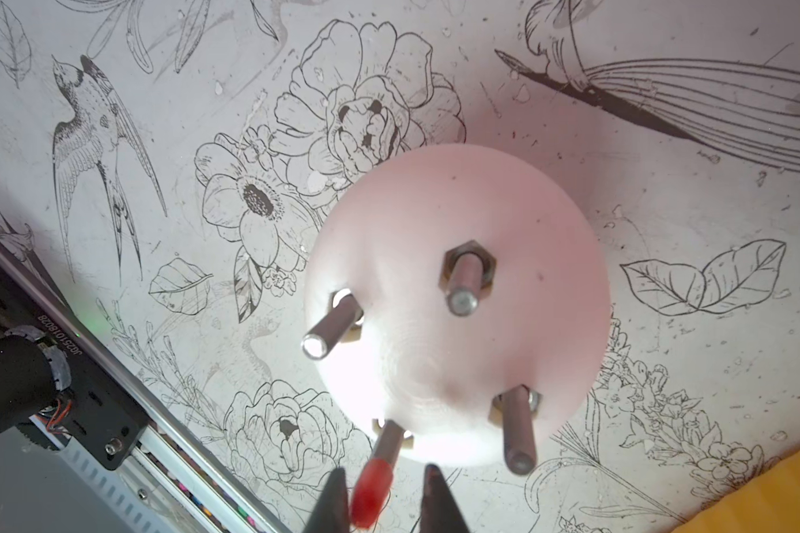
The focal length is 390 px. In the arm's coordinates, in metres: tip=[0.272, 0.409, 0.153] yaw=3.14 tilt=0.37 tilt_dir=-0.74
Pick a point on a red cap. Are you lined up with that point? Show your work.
Red cap: at (370, 496)
Where the gripper would land: (386, 485)
Error right in the image ~ -0.004 m
Error up in the image ~ -0.001 m
Image right, in the arm's axes = (cos(yaw), sin(yaw)) = (cos(3.14), sin(3.14)) = (-1.000, 0.002)
Image up, in the arm's axes = (-sin(yaw), cos(yaw)) = (-0.002, -1.000)
Move = error right * image right + error up * image up = -0.004 * (-1.000, 0.002) + (-0.001) * (-0.002, -1.000) = (0.004, 0.001) m
Target = tip + move = (0.272, 0.409) + (0.004, 0.001) = (0.276, 0.410) m
Distance to move = sqrt(0.004**2 + 0.001**2) = 0.004 m
Lined up (within 0.02 m)? 0.004 < 0.02, so yes
